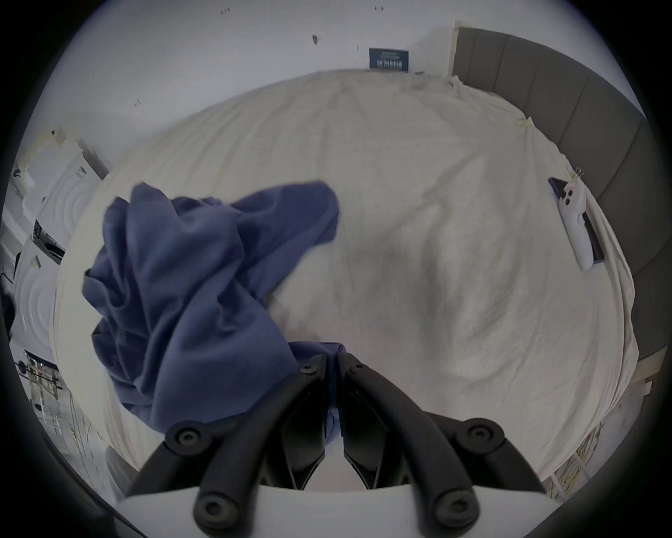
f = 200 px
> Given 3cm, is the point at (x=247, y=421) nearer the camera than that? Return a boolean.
false
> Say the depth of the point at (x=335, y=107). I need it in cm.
29.7cm
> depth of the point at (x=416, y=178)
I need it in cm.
19.2cm
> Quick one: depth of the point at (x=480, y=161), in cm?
19.7cm
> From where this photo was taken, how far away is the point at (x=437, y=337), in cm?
12.9cm
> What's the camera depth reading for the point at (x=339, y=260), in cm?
16.2cm
